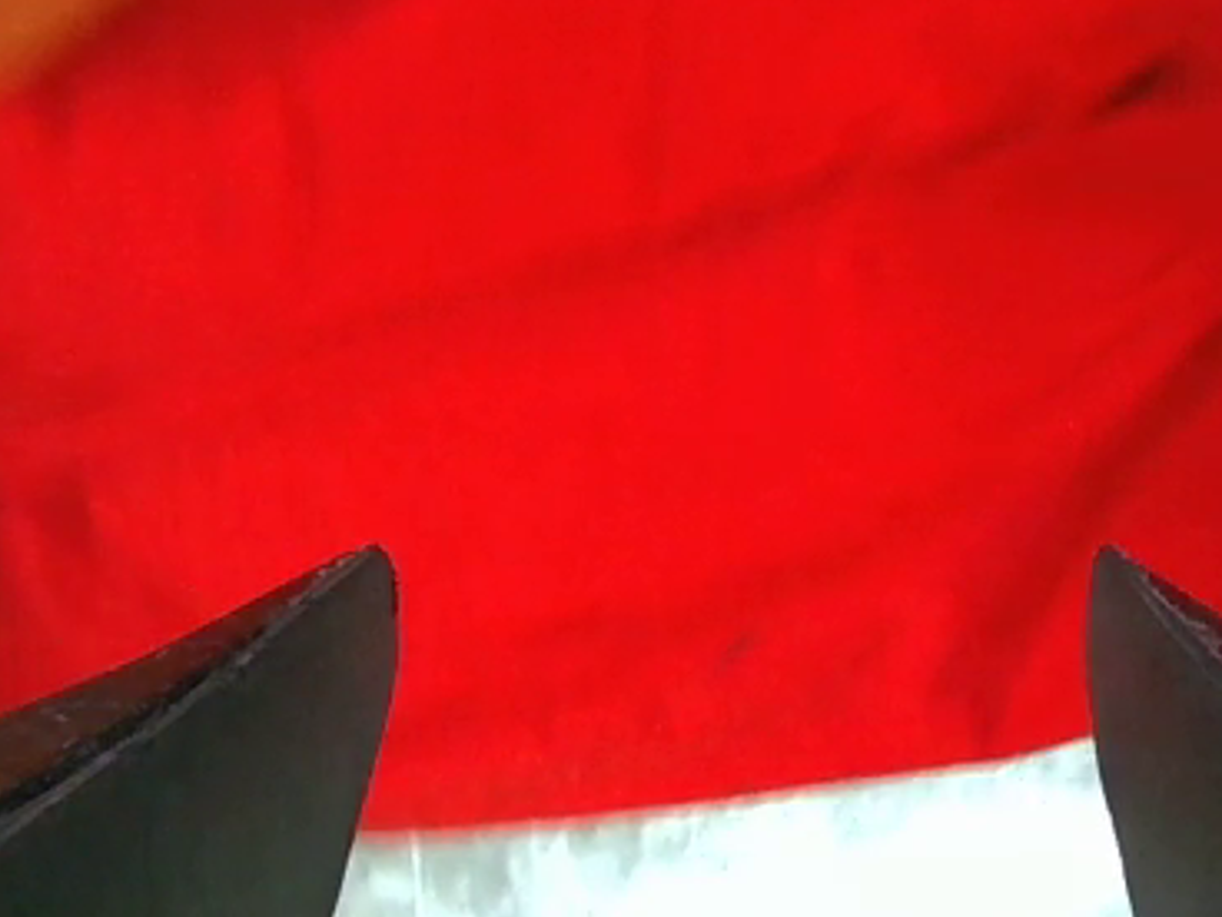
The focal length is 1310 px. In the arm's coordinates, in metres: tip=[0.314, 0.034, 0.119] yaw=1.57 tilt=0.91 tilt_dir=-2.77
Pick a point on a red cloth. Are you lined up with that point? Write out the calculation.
Red cloth: pixel (815, 181)
Where the gripper would land, going straight down: (996, 502)
Gap right in the image ~ -0.036 m
Gap up in the image ~ 0.061 m
Image right, in the arm's axes = (cos(yaw), sin(yaw)) = (cos(1.57), sin(1.57)) = (0.001, 1.000)
Image up, in the arm's axes = (-sin(yaw), cos(yaw)) = (-1.000, 0.001)
Move = gap right * image right + gap up * image up = -0.036 * (0.001, 1.000) + 0.061 * (-1.000, 0.001) = (-0.061, -0.036) m
Target = tip + move = (0.314, 0.034) + (-0.061, -0.036) = (0.253, -0.002) m
Length of the move = sqrt((-0.061)**2 + (-0.036)**2) = 0.071 m
Lined up (within 0.02 m)? 0.071 >= 0.02, so no
